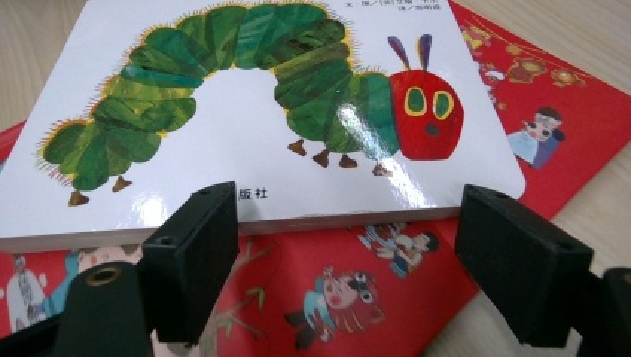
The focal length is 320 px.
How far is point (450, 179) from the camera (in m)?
0.099
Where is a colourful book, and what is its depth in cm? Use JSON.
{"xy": [340, 131], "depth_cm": 11.8}
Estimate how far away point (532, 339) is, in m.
0.066
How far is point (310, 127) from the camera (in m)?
0.120
